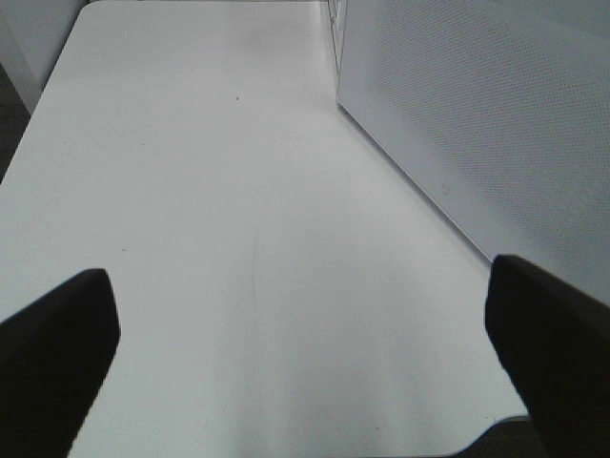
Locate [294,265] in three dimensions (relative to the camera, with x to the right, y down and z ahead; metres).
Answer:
(-0.008, 0.052, 0.421)

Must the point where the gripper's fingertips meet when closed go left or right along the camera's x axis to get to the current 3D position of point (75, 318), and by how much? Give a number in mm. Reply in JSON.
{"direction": "left", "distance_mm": 49}

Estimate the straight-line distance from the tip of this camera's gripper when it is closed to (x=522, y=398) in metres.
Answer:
0.05

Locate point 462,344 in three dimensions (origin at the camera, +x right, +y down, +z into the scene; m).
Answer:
(0.127, 0.109, 0.378)

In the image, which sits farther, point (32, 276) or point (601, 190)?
point (32, 276)

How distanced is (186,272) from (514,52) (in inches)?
12.06

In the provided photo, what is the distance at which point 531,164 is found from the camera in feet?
1.08

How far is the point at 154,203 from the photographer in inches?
18.27

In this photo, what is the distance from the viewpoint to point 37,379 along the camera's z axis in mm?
89

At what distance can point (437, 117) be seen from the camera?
1.319 ft

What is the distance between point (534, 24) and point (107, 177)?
40.1 centimetres

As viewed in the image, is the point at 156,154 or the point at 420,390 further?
the point at 156,154

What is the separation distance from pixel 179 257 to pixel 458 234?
260 mm

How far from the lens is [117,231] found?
44.2 centimetres

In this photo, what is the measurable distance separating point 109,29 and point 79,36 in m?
0.04

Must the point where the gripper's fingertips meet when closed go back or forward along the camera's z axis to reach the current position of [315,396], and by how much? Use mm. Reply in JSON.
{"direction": "forward", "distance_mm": 230}

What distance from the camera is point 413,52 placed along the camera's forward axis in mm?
400

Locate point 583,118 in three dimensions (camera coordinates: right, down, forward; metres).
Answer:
(0.166, -0.053, 0.281)

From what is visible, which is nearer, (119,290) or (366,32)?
(119,290)

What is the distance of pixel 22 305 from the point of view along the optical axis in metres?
0.39

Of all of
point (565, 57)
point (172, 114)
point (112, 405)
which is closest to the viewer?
point (565, 57)

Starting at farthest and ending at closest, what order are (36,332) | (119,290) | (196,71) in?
1. (196,71)
2. (119,290)
3. (36,332)

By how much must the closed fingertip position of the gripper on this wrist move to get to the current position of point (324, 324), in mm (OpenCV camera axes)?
(17, 64, 265)

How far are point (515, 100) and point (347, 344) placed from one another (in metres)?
0.22

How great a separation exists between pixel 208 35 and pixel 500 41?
1.471ft

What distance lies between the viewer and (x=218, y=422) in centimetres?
33.9

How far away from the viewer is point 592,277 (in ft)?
1.04
